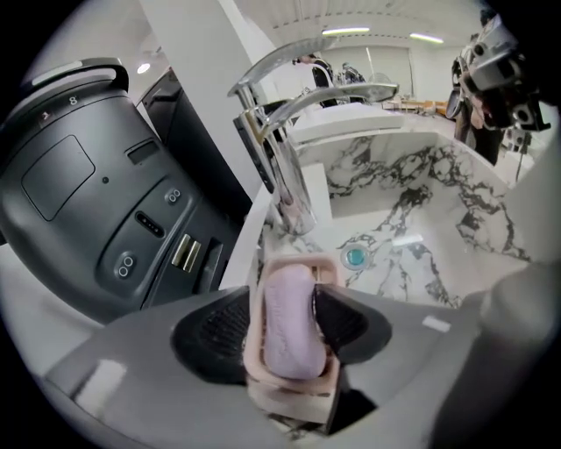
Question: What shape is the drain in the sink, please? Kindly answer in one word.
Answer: Round

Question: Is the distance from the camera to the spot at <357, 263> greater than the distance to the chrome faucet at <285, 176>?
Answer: yes

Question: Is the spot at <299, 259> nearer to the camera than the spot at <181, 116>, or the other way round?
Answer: the spot at <299, 259>

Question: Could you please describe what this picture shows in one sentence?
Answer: A gripper holds a pink dish with a light purple bar of soap in front of a marble-patterned sink with a shiny faucet, with a dark grey machine standing to the left.

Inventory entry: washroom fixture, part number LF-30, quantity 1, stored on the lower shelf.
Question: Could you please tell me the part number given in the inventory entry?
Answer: Part number LF-30

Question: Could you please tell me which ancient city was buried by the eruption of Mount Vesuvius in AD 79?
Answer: The Roman city of Pompeii was buried by that eruption.

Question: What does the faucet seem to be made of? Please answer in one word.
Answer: Metal

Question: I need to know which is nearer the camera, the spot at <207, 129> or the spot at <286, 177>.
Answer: the spot at <286, 177>

